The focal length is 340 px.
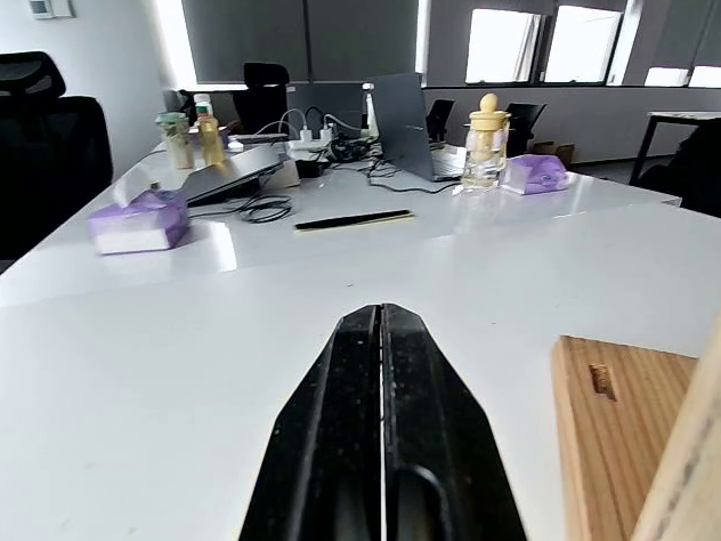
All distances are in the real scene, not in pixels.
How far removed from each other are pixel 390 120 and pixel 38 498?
38.56 inches

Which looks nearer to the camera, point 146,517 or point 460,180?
point 146,517

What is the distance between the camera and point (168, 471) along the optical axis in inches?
8.10

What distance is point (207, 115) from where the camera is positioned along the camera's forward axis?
1.030m

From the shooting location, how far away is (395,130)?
0.959m

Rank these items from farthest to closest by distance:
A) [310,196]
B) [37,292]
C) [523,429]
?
1. [310,196]
2. [37,292]
3. [523,429]

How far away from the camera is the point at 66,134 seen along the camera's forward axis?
4.261ft

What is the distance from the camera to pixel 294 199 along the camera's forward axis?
2.506 feet

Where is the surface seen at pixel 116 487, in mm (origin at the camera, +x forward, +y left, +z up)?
(198, 141, -126)

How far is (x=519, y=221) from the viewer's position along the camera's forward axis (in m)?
0.598

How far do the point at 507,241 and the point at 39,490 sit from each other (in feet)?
1.805

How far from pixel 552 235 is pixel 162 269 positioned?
56.6 centimetres

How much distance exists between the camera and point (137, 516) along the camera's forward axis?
183 millimetres

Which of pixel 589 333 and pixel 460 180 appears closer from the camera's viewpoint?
pixel 589 333

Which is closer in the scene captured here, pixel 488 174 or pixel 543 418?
pixel 543 418

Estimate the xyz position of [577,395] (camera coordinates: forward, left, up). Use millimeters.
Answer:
(220, -143, -82)

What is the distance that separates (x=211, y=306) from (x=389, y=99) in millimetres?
766

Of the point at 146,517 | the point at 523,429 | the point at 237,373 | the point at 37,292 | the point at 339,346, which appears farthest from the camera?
the point at 37,292

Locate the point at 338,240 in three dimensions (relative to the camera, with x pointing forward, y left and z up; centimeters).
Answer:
(54.4, 3.4, 4.7)

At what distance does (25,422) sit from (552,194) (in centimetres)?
87.5

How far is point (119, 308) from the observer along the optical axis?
37.6cm

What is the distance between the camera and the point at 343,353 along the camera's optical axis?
7.2 centimetres

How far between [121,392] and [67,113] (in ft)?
4.820
